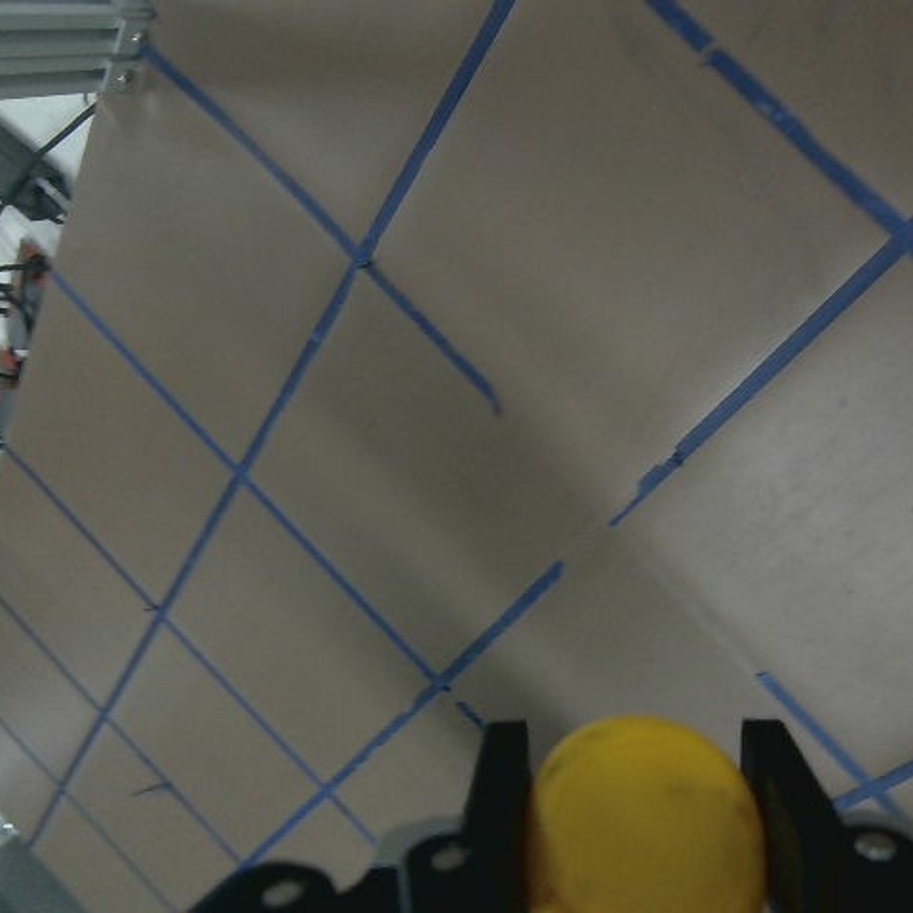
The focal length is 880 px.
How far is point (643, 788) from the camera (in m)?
0.14
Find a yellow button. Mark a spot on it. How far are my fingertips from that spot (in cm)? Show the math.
Where the fingertips would meet: pixel (633, 775), depth ≈ 16.0 cm
Yellow button: pixel (643, 818), depth ≈ 14.2 cm
Ahead = object depth − fingertip depth = 14.2 − 16.0 = -1.8 cm
Right of the fingertips ≈ 0.0 cm
Down from the fingertips ≈ 0.1 cm
Distance = √(ahead² + right² + down²) = √((-1.8)² + 0.0² + 0.1²) = 1.8 cm
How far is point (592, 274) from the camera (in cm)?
51.3
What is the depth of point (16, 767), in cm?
121.0
